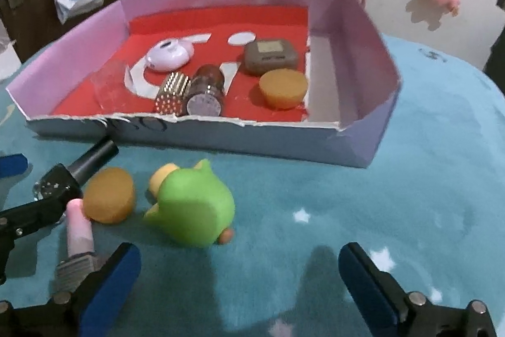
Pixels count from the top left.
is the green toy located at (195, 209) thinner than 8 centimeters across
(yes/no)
Yes.
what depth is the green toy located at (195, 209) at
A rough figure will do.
The green toy located at (195, 209) sits about 11 centimeters away.
